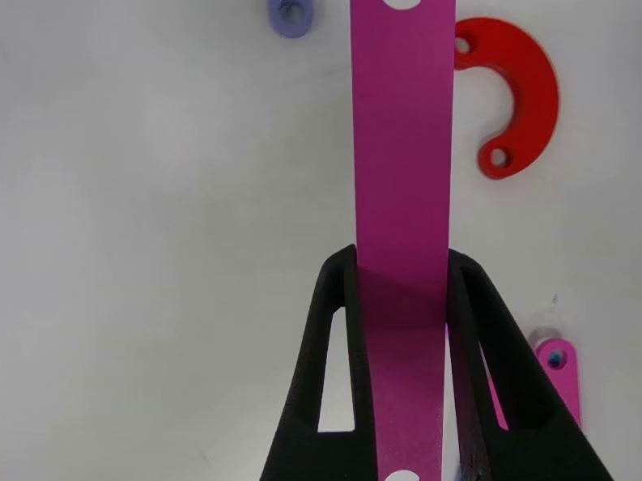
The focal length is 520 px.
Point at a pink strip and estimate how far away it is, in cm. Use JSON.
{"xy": [404, 41], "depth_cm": 9.6}
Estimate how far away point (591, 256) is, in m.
0.244
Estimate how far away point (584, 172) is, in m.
0.240
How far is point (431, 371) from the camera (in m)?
0.122
